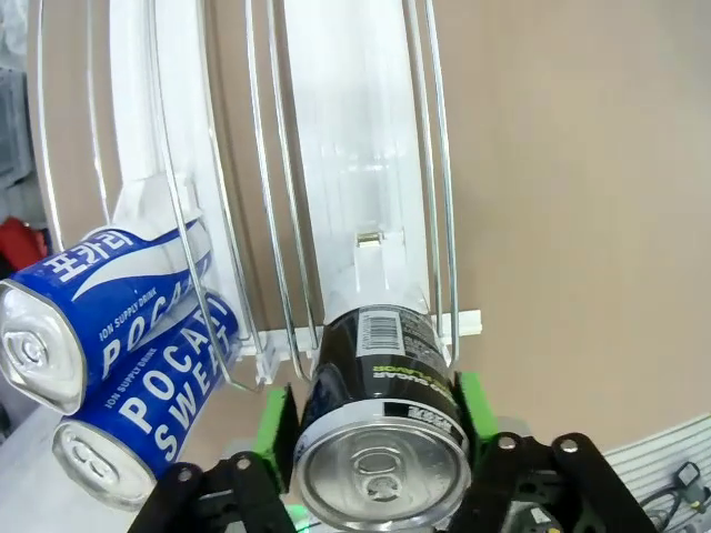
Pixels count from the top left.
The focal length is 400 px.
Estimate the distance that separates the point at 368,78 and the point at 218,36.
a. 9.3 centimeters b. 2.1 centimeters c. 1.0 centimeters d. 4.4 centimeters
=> a
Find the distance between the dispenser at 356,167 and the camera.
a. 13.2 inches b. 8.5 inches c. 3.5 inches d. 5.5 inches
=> b
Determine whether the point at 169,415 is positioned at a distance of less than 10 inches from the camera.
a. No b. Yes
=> b
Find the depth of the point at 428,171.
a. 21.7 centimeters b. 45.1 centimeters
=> a
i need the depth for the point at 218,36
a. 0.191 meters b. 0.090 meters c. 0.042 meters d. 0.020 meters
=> a
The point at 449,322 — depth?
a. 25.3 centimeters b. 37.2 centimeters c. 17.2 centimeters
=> a
